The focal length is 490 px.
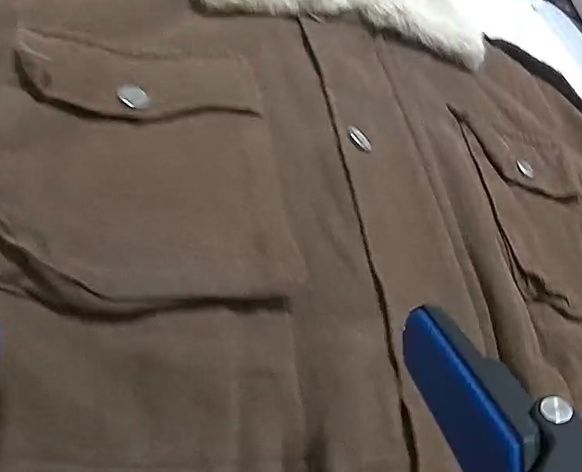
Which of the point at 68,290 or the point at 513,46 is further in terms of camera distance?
the point at 513,46

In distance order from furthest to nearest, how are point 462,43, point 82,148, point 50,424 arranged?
point 462,43
point 82,148
point 50,424

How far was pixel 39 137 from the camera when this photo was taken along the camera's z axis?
16.5 centimetres

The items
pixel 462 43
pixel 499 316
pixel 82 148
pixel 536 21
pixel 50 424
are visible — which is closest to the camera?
pixel 50 424

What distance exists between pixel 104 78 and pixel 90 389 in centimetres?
13.6

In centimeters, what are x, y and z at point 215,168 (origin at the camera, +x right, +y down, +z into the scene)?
(-3.1, -2.7, 19.4)

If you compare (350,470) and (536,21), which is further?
(536,21)

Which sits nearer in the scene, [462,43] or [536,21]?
[462,43]

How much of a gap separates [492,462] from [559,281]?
0.737 feet

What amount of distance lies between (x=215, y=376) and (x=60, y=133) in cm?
11.0

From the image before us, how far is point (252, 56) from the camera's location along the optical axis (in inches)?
9.84

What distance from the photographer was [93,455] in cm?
12.8

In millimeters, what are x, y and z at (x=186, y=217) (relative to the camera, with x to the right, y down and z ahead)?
(-38, -7, 174)

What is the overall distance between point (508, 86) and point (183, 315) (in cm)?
33.7

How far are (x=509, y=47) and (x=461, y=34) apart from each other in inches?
4.70

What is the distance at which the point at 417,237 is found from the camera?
22.6cm

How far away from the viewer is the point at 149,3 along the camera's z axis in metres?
0.240

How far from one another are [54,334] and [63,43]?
0.454 feet

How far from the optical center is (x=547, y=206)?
0.298 metres

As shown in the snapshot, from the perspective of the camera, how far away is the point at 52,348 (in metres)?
0.136

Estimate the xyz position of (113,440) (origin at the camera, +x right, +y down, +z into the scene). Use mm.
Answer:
(-51, 65, 133)

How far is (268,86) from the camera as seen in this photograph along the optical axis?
0.792 ft

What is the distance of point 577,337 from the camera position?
24.2cm
